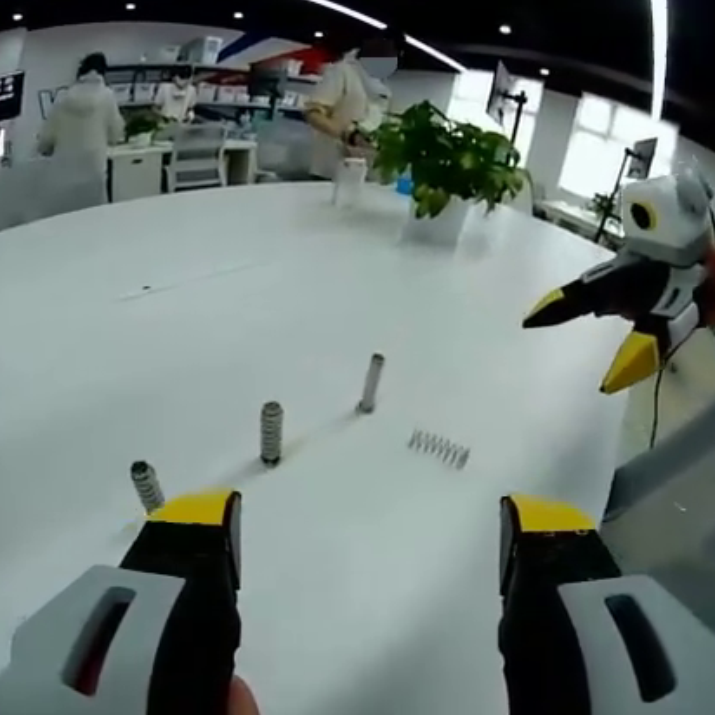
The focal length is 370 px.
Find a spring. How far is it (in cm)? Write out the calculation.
Position in the image: (453, 453)
Edge pixels: (411, 435), (467, 460)
Apparent size = √((467 - 411)² + (460 - 435)²) = 61 px
Physical size ≈ 5.4 cm
Distance from the camera = focal length × physical size / apparent size = 370 × 5.4 / 61 = 32.8 cm
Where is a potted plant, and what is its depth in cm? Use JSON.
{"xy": [141, 124], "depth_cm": 246.0}
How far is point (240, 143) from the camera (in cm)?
266.8
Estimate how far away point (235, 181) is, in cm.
289.3
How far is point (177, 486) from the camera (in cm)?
21.8
